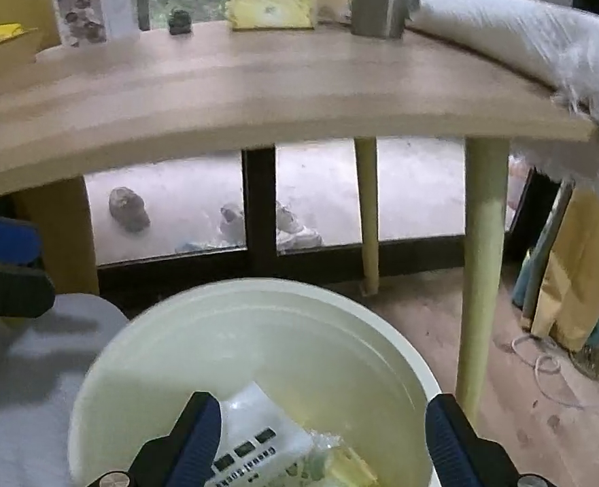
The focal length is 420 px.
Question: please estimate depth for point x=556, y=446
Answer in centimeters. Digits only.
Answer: 72.2

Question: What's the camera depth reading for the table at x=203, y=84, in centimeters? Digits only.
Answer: 28.3

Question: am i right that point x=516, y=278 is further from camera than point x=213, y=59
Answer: Yes.

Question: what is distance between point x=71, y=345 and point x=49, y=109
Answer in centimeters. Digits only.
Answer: 19.0

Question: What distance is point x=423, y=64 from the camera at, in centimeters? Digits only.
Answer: 35.5

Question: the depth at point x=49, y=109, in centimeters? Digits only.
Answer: 27.1

